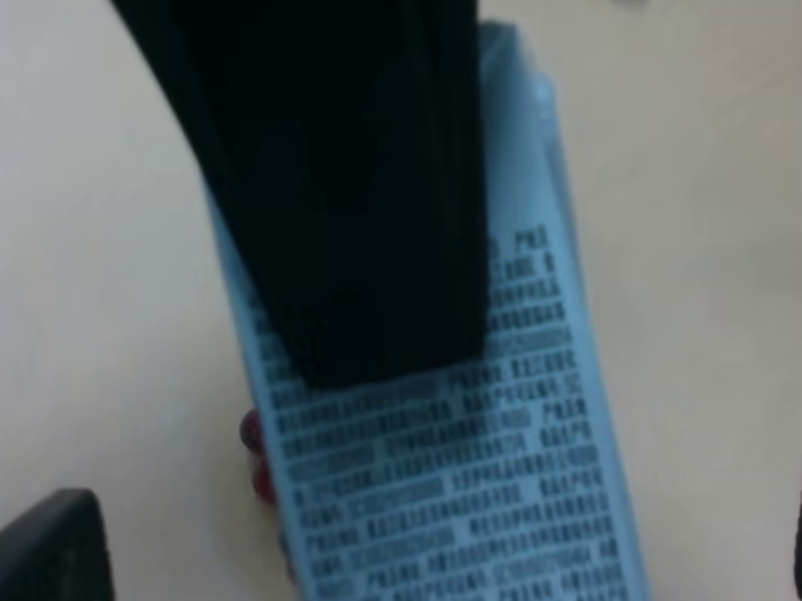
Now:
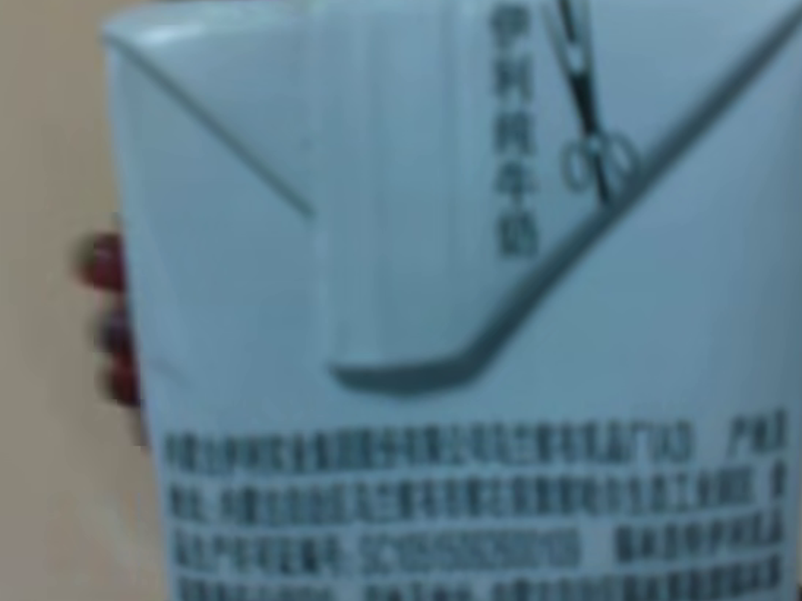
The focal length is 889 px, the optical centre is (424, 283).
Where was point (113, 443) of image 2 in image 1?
[210, 451]
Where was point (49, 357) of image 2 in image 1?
[181, 364]
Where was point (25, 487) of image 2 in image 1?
[126, 464]
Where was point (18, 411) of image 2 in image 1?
[142, 400]
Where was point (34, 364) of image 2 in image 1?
[168, 366]
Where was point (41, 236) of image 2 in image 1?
[208, 268]
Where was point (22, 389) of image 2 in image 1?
[151, 383]
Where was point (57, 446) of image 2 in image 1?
[164, 439]
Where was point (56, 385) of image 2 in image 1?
[180, 389]
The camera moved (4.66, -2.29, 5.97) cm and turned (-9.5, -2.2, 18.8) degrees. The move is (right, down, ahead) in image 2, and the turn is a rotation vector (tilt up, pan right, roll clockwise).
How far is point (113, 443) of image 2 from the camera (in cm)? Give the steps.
Match in image 1: (210, 451)
Lens distortion: small
Corrected for the turn = (210, 451) rotated by (9.5, 2.2, -18.8) degrees = (290, 356)
Disparity in x = 290 - 113 = 177 px
Pixels from centre = 290 - 424 = -134 px
Depth = (focal length * move right - pixels from centre * move ahead) / disparity = (889 * 4.66 - (-134) * 5.97) / 177 = (4142.74 - (-799.98)) / 177 = 4942.72 / 177 = 27.9 cm
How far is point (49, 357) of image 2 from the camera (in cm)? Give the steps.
Match in image 1: (181, 364)
Lens distortion: small
Corrected for the turn = (181, 364) rotated by (9.5, 2.2, -18.8) degrees = (233, 286)
Disparity in x = 233 - 49 = 184 px
Pixels from centre = 233 - 424 = -191 px
Depth = (focal length * move right - pixels from centre * move ahead) / disparity = (889 * 4.66 - (-191) * 5.97) / 184 = (4142.74 - (-1140.27)) / 184 = 5283.01 / 184 = 28.7 cm
